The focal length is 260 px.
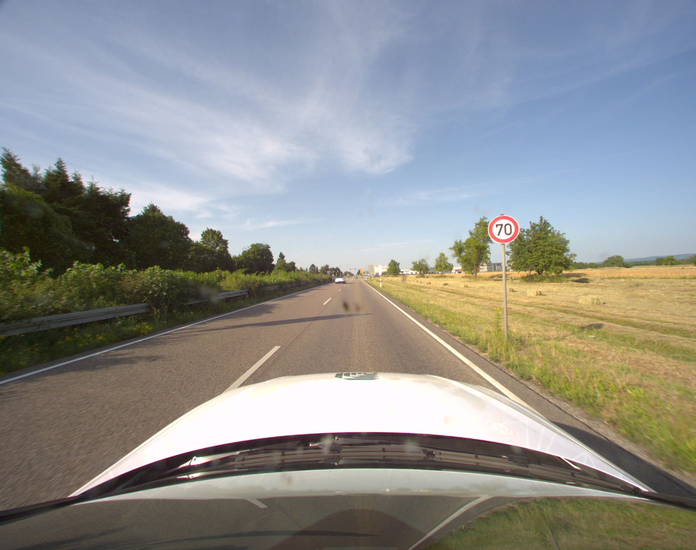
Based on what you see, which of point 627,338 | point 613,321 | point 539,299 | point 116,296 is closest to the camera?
point 627,338

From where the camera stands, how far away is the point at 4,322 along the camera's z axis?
482 cm

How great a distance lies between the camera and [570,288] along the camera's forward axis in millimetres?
22649

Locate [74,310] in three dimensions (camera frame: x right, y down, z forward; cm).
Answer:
(-690, 91, 645)

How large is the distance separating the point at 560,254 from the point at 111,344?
35.6 meters

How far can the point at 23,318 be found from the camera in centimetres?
513

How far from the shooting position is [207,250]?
145 ft

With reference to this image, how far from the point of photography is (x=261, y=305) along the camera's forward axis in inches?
543

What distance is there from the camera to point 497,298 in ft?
59.7

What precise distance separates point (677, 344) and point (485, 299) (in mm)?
12258

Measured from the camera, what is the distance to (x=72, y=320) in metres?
6.08

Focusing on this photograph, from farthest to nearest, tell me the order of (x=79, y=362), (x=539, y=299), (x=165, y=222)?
(x=165, y=222) → (x=539, y=299) → (x=79, y=362)

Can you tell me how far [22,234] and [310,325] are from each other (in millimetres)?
24676

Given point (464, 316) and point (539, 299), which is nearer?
point (464, 316)

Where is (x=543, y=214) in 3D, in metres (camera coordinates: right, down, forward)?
(21.33, -6.50, 29.12)

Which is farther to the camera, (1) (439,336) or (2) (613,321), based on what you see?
(2) (613,321)

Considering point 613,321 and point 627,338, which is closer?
point 627,338

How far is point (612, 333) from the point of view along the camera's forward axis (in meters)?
7.61

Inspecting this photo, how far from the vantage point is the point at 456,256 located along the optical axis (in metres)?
43.4

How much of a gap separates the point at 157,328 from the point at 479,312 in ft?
39.4

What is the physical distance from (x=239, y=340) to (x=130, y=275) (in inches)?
209

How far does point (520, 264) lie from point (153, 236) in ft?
143

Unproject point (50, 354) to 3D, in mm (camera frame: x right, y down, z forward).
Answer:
(-5956, 1578, 5133)
